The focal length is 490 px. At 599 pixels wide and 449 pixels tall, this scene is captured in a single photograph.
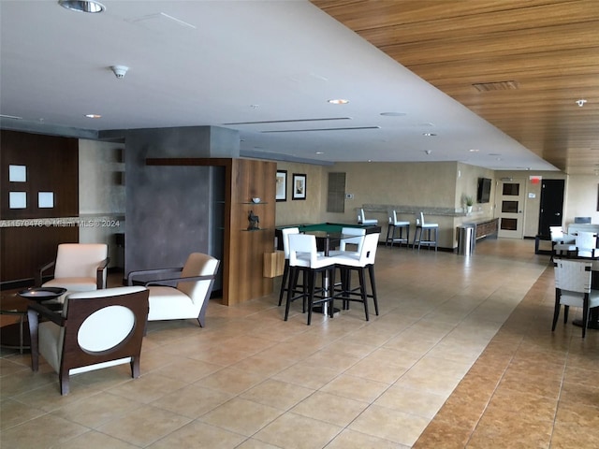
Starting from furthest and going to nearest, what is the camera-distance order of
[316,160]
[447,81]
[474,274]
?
[316,160], [474,274], [447,81]

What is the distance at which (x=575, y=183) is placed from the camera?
53.8 feet

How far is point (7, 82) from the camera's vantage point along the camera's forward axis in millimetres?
4102

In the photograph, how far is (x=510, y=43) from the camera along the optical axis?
2203mm

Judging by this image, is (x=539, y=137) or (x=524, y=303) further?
(x=524, y=303)

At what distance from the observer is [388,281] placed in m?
8.45

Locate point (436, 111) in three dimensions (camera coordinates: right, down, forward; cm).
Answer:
(141, -116, 501)

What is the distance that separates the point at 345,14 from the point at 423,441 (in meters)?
2.53

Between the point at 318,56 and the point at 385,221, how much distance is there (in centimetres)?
1136

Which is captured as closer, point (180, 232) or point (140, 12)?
point (140, 12)

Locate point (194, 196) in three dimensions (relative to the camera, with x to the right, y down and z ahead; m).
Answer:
(-1.49, -0.39, 6.91)

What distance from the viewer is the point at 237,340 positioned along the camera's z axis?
4992mm

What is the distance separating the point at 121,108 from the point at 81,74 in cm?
165

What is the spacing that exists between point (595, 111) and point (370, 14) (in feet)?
9.41

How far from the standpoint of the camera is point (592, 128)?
4824 millimetres

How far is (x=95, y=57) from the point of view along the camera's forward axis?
10.6 feet

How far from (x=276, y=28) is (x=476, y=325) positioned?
454cm

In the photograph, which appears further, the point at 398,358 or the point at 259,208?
the point at 259,208

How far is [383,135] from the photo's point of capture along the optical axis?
7.26 metres

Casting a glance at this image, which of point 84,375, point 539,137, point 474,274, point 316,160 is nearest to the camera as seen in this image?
point 84,375

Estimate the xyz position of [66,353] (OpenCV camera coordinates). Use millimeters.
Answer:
(-1679, 929, 3529)

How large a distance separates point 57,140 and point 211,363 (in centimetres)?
526

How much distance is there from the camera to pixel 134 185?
7.44m
